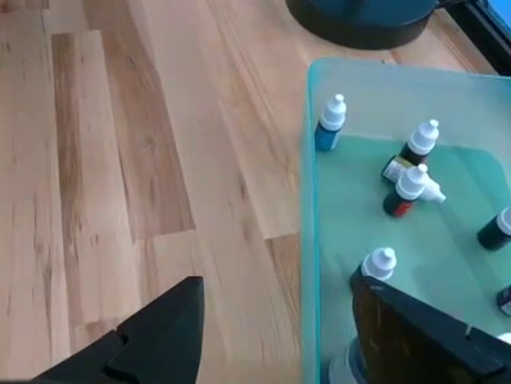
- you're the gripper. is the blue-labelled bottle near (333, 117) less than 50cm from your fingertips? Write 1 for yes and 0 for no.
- 1
